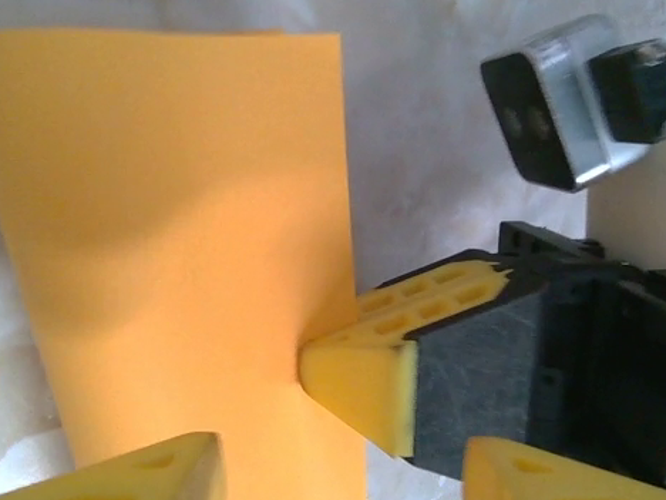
<question>How far off is the orange paper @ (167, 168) from the hand's fingertips? Roughly is fine. Reply in plain English.</question>
<answer>From the fingertips, the distance to the orange paper comes to 7 centimeters.</answer>
